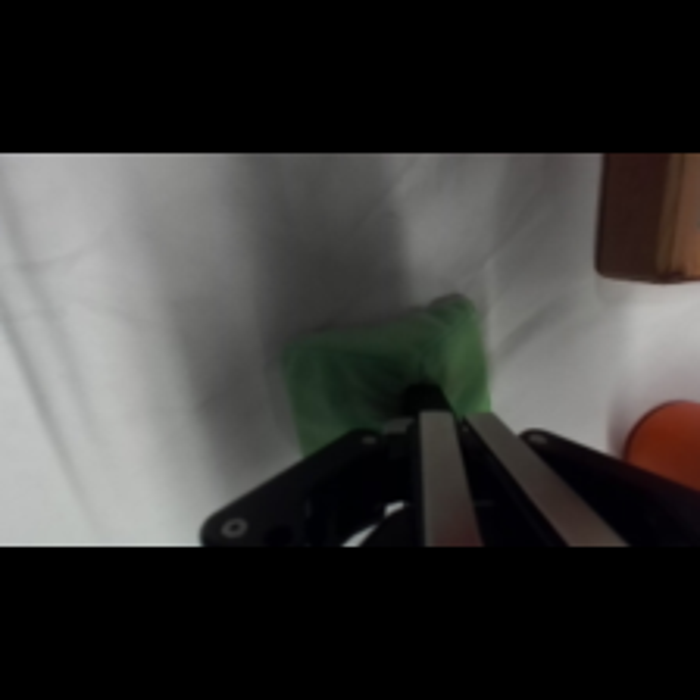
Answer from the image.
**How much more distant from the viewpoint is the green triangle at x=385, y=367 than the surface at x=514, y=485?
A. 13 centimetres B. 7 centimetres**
B. 7 centimetres

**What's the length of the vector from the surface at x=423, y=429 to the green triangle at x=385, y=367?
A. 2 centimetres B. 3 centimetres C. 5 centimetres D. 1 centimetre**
C. 5 centimetres

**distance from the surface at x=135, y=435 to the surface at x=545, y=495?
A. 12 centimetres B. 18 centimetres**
B. 18 centimetres

